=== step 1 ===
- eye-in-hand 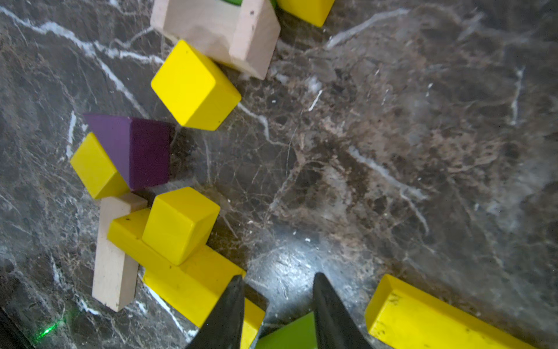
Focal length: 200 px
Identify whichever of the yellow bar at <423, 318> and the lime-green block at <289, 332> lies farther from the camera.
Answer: The lime-green block
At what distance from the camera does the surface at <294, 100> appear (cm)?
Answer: 11.8 centimeters
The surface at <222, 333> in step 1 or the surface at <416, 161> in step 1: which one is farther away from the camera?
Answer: The surface at <416, 161> in step 1
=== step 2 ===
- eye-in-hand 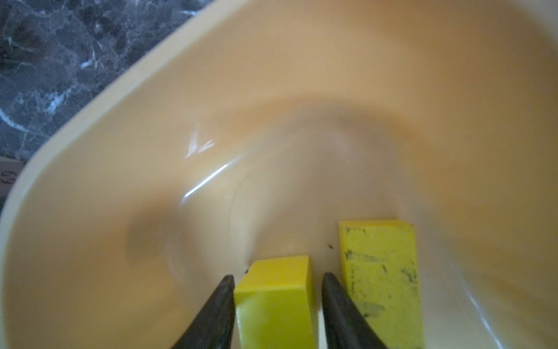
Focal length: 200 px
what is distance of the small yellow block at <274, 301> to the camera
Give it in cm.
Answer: 7.6 centimeters
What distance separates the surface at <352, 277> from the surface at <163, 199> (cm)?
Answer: 10.2 centimeters
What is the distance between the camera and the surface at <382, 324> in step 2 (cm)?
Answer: 8.2 centimeters
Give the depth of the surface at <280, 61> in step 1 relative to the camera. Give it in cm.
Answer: 11.7 centimeters
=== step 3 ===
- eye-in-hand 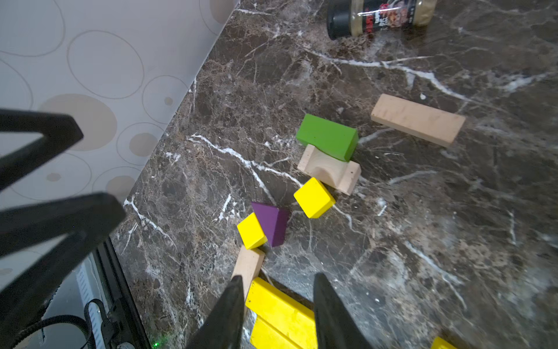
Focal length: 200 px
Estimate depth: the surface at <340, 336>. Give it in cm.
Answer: 6.0 centimeters
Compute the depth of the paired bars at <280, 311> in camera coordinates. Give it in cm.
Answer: 21.3 centimeters
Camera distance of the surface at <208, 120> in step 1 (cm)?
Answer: 11.8 centimeters
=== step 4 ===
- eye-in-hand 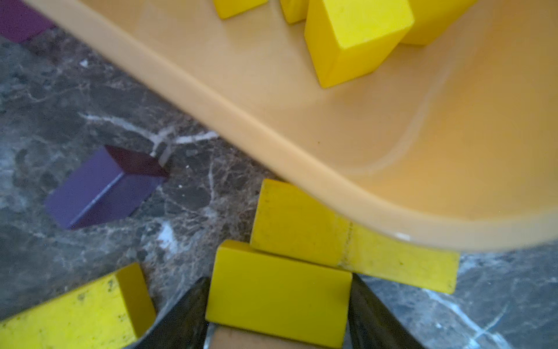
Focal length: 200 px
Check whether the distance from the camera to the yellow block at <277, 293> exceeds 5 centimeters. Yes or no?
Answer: Yes
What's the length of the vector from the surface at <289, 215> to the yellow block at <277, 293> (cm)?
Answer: 3.1 centimeters
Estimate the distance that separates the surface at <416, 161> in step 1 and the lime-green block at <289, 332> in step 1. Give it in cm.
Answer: 12.2 centimeters
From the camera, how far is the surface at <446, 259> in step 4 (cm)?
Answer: 8.4 centimeters
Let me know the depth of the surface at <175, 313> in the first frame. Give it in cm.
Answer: 16.1 centimeters
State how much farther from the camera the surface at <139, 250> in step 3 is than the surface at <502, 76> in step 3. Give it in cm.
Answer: 18.5 centimeters
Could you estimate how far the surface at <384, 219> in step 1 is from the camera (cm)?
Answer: 11.2 centimeters
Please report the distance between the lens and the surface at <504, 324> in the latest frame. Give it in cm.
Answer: 9.7 centimeters
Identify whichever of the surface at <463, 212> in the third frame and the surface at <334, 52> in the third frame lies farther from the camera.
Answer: The surface at <334, 52> in the third frame
